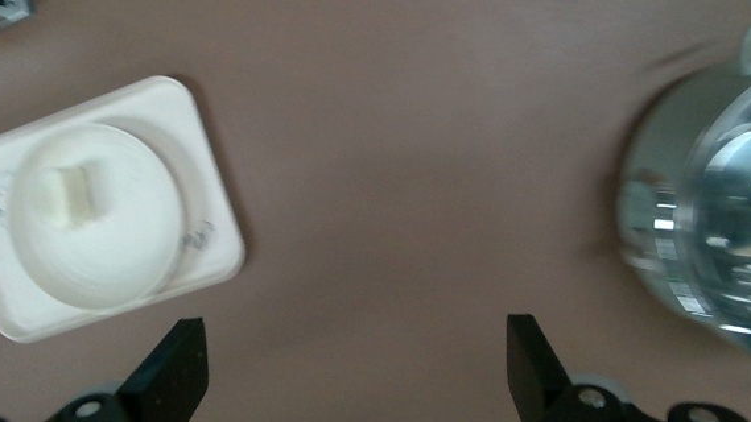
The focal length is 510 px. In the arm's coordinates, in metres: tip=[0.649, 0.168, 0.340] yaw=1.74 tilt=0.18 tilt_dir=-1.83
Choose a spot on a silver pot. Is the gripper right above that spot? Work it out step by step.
Silver pot: at (688, 206)
Where the gripper would land: (432, 184)
Gap right in the picture ≈ 0.193 m
Gap up in the picture ≈ -0.001 m
Picture right, in the arm's axes = (cos(yaw), sin(yaw)) = (cos(1.74), sin(1.74)) = (-0.168, 0.986)
Picture up, in the arm's axes = (-sin(yaw), cos(yaw)) = (-0.986, -0.168)
Move = gap right · picture right + gap up · picture up = 0.193 · (-0.168, 0.986) + (-0.001) · (-0.986, -0.168) = (-0.031, 0.190) m
Goal = tip + move = (0.649, 0.168) + (-0.031, 0.190) = (0.618, 0.358) m
Length of the move = √((-0.031)² + 0.190²) = 0.193 m
Lined up (within 0.02 m)? 0.193 ≥ 0.02, so no
